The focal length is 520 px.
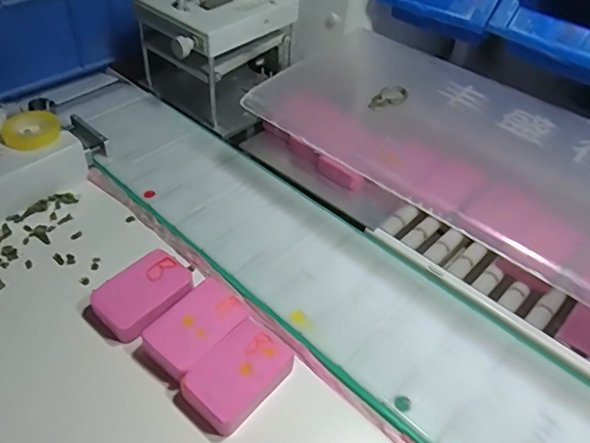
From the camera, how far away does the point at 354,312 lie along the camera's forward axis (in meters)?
0.406

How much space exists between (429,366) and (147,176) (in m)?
0.307

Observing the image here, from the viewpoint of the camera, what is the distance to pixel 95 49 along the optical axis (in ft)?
2.109

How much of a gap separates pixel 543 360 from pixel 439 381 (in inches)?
3.23

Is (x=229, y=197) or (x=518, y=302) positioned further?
(x=229, y=197)

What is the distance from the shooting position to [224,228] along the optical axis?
17.97 inches

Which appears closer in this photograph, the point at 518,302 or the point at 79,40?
the point at 518,302

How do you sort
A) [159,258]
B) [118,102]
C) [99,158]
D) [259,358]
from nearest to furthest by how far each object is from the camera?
[259,358]
[159,258]
[99,158]
[118,102]

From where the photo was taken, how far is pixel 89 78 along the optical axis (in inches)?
25.77

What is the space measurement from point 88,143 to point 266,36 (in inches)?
8.61

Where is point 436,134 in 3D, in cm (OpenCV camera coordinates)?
(11.7, -7.3, 44.4)

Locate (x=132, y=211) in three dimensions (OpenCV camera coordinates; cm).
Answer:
(-15.2, -0.9, 48.0)

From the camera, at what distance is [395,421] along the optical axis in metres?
0.351

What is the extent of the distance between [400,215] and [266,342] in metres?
0.200

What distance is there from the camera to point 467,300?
428 millimetres

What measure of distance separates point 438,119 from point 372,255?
0.125 metres

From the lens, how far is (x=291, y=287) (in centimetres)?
41.8

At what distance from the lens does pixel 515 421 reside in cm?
35.1

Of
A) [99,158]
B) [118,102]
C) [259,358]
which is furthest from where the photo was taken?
[118,102]

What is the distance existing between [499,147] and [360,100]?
11.9 centimetres

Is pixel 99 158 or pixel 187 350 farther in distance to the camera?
pixel 99 158

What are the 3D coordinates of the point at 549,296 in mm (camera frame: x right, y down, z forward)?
(207, 61, 440)

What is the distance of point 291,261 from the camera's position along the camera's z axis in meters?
0.436
